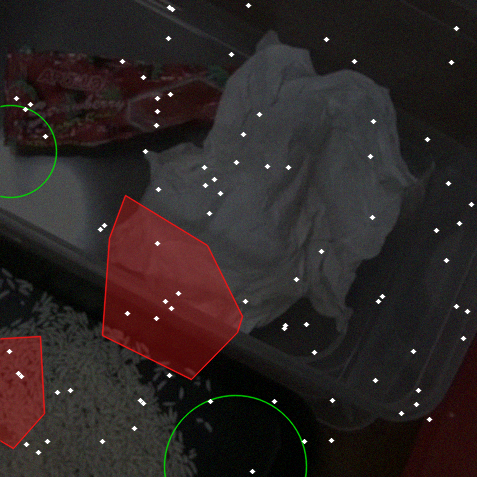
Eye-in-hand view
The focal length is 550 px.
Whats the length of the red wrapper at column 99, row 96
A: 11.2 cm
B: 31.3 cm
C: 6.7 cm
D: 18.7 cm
A
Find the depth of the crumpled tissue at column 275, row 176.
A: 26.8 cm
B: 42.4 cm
A
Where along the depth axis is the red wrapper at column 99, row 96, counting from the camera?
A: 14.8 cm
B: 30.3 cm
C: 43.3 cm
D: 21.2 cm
B
